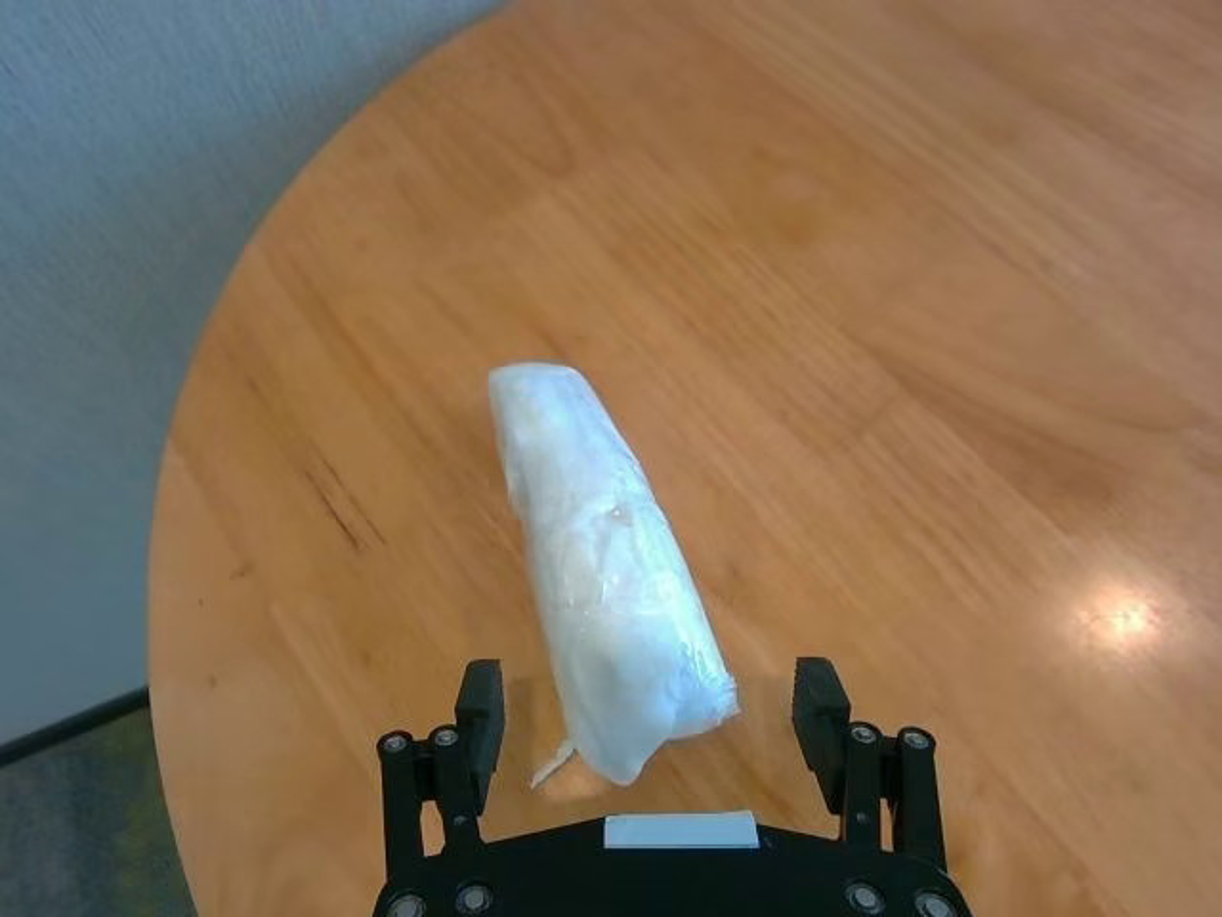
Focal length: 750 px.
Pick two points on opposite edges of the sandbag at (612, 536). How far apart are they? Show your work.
True size ≈ 11.9 cm
Opposite edges: (595, 391), (640, 772)
Size in pixels = √((640 − 595)² + (772 − 391)²) = 384 px
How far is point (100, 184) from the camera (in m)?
0.382
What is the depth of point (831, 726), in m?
0.153
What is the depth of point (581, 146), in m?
0.336
